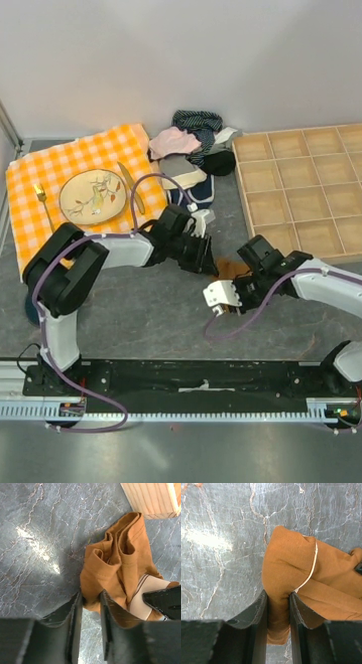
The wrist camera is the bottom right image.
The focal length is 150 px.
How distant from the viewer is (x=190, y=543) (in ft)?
0.463

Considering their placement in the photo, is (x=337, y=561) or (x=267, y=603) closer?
(x=267, y=603)

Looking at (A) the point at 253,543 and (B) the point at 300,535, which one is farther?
(A) the point at 253,543

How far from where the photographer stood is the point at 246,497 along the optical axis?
133 millimetres

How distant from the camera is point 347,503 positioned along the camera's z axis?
14.4cm

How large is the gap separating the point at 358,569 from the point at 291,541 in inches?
3.24

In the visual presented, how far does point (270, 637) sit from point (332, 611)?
0.083m

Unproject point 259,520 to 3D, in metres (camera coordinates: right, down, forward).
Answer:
(-0.011, -0.050, 0.141)

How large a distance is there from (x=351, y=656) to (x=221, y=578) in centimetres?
14.4

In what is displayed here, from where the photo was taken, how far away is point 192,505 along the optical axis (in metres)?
0.131

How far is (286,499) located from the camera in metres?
0.137

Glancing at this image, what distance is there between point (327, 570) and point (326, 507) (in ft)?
0.208

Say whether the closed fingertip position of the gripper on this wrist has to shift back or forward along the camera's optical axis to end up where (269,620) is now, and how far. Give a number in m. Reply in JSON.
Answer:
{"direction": "back", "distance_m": 0.020}

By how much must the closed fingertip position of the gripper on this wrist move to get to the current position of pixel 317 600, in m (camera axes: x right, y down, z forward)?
(0.044, 0.010, 0.016)

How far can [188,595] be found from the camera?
157mm

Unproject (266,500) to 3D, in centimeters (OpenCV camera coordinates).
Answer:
(-0.4, -6.7, 13.6)

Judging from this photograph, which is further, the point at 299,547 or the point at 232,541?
the point at 232,541

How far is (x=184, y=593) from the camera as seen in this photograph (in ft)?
0.512

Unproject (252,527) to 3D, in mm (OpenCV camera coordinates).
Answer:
(-18, -43, 142)

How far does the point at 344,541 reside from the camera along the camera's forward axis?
0.514 ft

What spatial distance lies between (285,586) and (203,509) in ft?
0.323

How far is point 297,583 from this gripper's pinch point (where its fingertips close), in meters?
0.031

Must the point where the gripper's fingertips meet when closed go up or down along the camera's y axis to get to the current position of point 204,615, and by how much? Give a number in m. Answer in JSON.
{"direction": "down", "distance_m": 0.025}

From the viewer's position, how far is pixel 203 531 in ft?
0.455

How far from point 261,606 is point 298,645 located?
0.039 metres
